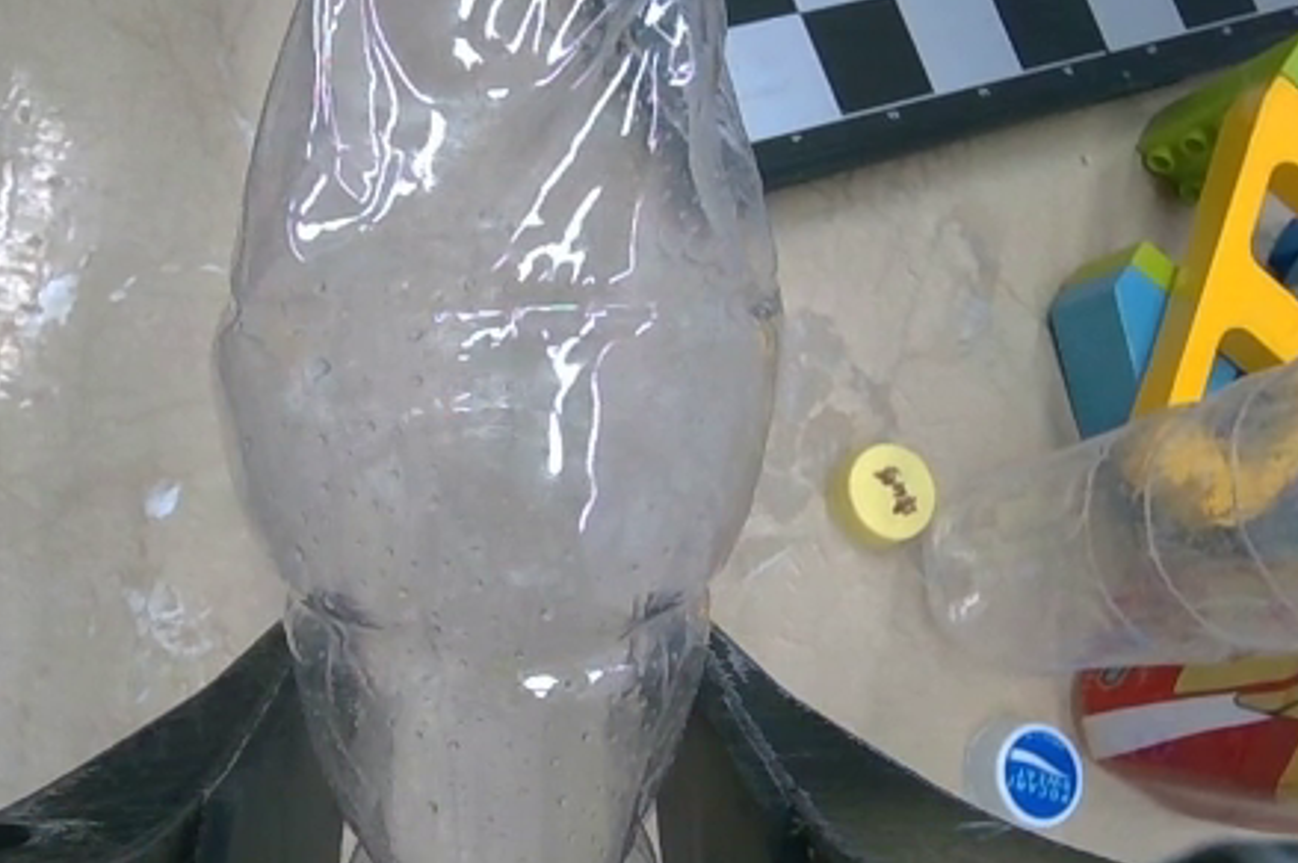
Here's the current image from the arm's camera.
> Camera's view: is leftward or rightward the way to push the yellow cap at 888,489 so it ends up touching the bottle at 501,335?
leftward
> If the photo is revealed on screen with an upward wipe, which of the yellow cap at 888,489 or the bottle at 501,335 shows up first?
the yellow cap
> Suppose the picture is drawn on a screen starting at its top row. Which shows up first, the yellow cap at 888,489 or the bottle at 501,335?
the bottle
